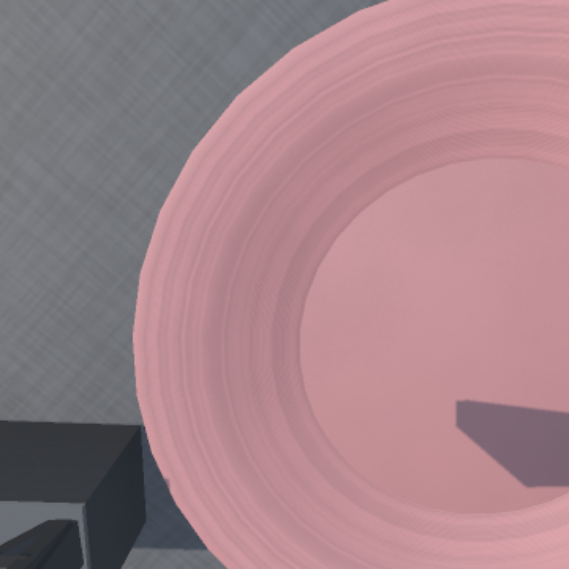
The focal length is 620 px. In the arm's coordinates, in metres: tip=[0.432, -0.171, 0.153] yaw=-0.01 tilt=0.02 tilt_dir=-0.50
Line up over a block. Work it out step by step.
Block: pixel (10, 492)
Going straight down, the gripper lands at: (368, 341)
Offset right in the picture: about -0.101 m
Offset up in the picture: about -0.029 m
Picture right, in the arm's axes = (cos(yaw), sin(yaw)) = (cos(-0.01), sin(-0.01)) = (1.000, -0.010)
Picture up, in the arm's axes = (-sin(yaw), cos(yaw)) = (0.010, 1.000)
Move = offset right * picture right + offset up * picture up = -0.101 * (1.000, -0.010) + (-0.029) * (0.010, 1.000) = (-0.101, -0.028) m
New position = tip + move = (0.432, -0.171) + (-0.101, -0.028) = (0.331, -0.199) m
Distance to move = sqrt((-0.101)^2 + (-0.028)^2) = 0.105 m
Lined up before moving (within 0.02 m)? 0.105 >= 0.02, so no
